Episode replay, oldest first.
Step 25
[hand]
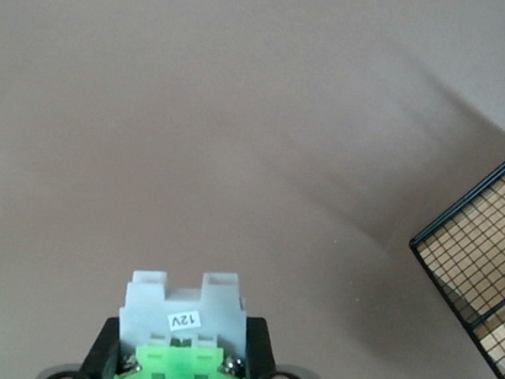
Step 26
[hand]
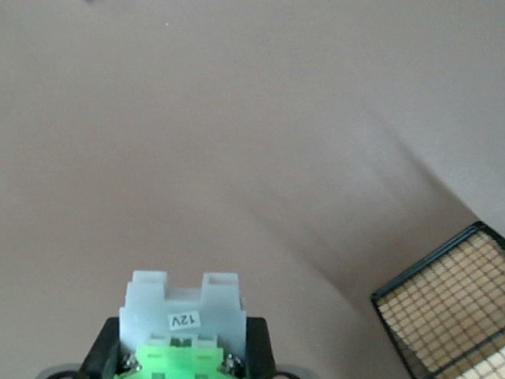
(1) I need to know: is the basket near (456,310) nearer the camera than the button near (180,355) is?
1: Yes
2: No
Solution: 2
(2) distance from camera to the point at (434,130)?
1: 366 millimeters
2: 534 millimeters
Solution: 2
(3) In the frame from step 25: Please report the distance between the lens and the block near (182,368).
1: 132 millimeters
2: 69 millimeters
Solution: 1
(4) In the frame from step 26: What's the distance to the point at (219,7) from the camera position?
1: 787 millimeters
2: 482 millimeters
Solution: 2
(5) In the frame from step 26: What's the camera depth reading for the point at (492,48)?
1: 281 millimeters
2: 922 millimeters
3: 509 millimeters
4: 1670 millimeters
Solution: 3
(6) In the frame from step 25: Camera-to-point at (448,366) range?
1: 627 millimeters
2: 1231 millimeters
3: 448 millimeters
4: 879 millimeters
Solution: 1
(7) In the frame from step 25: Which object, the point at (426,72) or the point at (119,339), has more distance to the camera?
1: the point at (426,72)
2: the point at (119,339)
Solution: 1
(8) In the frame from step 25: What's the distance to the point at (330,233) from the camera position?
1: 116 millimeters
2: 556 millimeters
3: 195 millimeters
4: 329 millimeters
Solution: 2
